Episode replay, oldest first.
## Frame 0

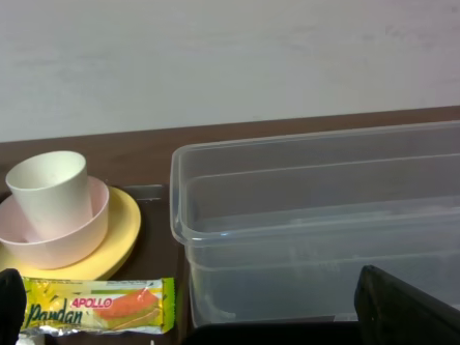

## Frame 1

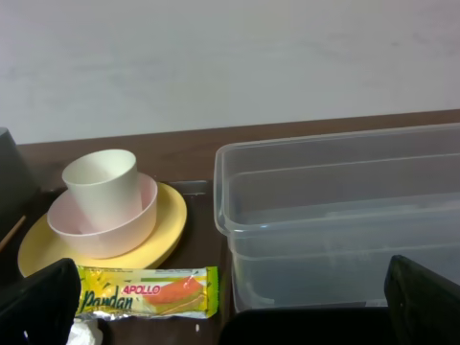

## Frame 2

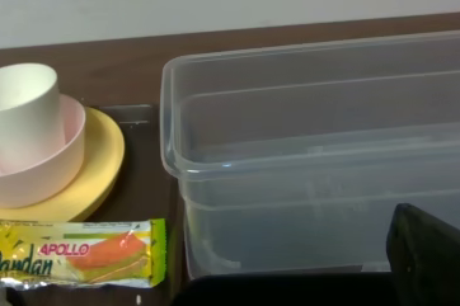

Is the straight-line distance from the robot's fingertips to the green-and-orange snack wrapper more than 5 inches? Yes
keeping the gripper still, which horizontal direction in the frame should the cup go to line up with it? Right
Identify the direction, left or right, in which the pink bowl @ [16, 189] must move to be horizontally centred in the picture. Right
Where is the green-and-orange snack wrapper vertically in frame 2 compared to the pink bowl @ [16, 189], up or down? Down
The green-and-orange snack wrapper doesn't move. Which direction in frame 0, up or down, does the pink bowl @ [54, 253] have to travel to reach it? Down
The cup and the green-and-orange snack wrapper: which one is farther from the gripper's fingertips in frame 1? The cup
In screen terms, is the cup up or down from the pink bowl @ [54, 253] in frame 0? Up
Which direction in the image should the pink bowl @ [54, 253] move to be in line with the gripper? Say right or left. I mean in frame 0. Right
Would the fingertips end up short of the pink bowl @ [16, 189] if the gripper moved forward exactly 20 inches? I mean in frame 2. No
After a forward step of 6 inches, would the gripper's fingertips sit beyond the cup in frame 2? No
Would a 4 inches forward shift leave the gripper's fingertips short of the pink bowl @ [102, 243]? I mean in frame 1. Yes
